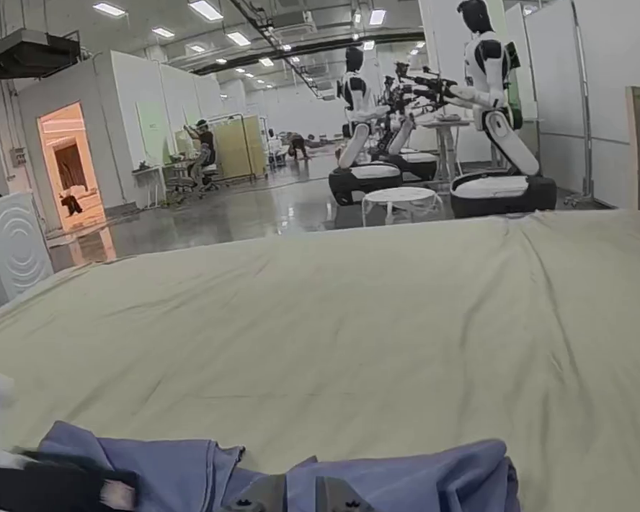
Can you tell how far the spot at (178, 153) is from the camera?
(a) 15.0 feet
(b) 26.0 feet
(b)
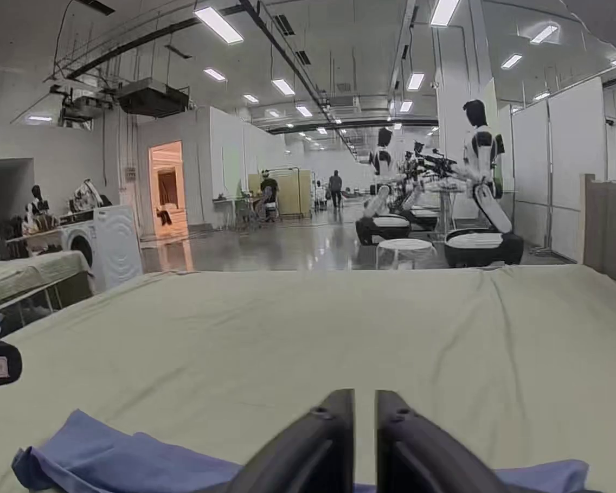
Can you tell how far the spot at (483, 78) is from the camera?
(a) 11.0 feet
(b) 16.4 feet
(b)
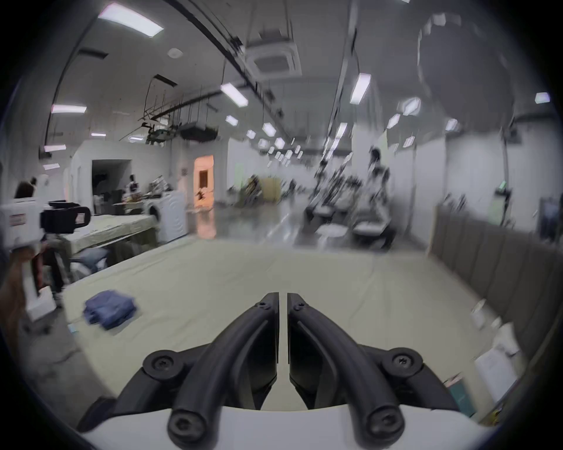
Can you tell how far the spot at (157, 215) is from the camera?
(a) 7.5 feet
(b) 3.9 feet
(a)
